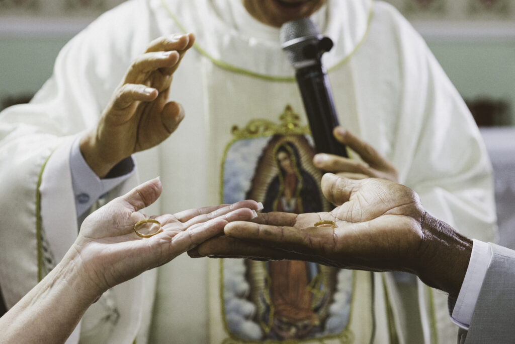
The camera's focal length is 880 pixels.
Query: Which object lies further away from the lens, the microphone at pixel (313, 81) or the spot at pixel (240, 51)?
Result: The spot at pixel (240, 51).
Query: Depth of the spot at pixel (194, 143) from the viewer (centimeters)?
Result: 134.2cm.
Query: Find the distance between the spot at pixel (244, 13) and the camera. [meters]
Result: 1.417m.
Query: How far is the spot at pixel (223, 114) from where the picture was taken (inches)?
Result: 53.6in.
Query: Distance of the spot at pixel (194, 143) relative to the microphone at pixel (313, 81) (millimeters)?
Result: 271mm.
